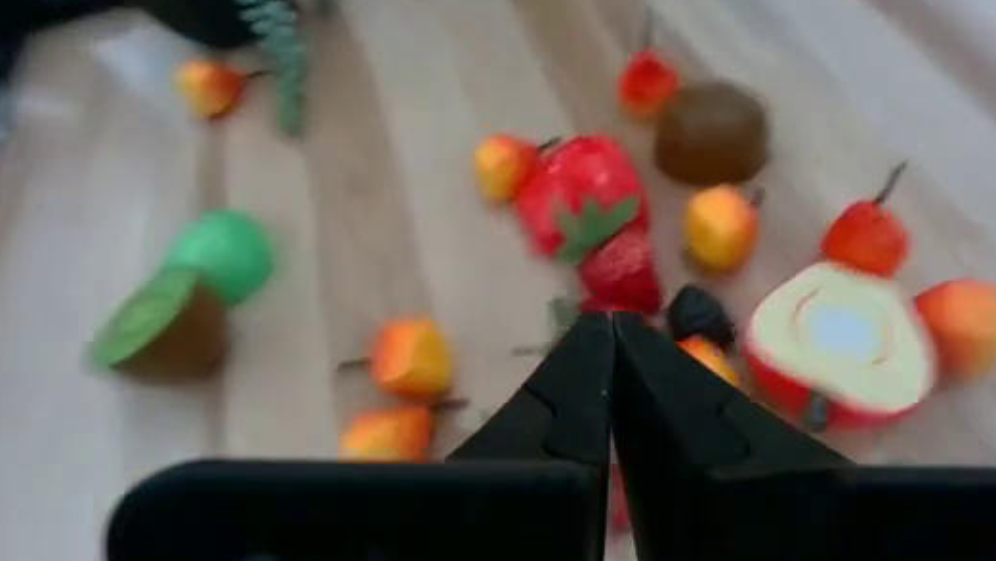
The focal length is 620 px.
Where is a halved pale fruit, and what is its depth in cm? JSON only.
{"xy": [838, 342], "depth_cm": 19.7}
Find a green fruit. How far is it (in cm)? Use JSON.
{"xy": [222, 247], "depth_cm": 27.3}
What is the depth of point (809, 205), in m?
0.262
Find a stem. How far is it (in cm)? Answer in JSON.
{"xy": [897, 172], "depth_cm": 26.4}
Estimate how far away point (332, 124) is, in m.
0.337
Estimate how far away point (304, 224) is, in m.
0.298
